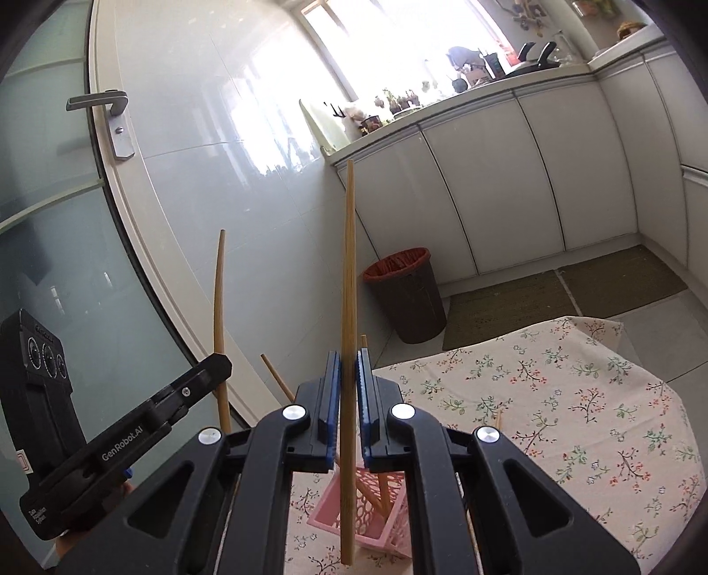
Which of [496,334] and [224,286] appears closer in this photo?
[224,286]

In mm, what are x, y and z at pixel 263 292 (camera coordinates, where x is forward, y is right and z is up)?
(652, -212, 3)

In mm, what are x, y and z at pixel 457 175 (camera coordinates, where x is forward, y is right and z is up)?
(885, 402, 434)

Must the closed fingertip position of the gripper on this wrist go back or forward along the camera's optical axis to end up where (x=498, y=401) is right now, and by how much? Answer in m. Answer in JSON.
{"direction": "forward", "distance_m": 0.178}

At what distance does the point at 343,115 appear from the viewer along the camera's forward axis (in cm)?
129.7

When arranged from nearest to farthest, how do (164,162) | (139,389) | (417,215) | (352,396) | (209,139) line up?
1. (352,396)
2. (139,389)
3. (164,162)
4. (209,139)
5. (417,215)

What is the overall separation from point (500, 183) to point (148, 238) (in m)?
1.043

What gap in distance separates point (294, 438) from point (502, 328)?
2.999 feet

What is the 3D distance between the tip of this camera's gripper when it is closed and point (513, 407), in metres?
0.287

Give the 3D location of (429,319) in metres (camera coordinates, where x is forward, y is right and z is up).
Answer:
(0.958, 0.294, -0.094)

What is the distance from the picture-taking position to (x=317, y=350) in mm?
765

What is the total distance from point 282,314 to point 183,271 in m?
0.341

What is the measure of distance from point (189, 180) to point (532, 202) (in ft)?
3.577

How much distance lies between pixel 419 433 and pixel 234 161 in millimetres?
778

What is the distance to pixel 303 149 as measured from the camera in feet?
3.029

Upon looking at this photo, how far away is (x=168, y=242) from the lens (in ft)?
1.181

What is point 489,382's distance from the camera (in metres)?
0.341

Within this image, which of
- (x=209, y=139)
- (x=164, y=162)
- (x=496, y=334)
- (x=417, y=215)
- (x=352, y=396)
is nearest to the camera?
(x=352, y=396)

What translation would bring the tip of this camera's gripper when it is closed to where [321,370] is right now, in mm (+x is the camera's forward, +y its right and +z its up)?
(627, -81, -185)

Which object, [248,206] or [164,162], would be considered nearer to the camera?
[164,162]

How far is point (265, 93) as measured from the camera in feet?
2.616

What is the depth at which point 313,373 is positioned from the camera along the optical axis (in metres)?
0.730

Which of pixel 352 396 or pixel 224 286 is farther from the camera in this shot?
pixel 224 286

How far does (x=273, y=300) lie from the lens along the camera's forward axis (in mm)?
674

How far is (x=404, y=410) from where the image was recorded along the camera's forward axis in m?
0.078

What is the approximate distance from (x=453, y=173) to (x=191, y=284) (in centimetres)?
91.9

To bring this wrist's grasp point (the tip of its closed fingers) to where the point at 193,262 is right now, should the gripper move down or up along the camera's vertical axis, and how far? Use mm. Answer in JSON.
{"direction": "up", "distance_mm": 102}
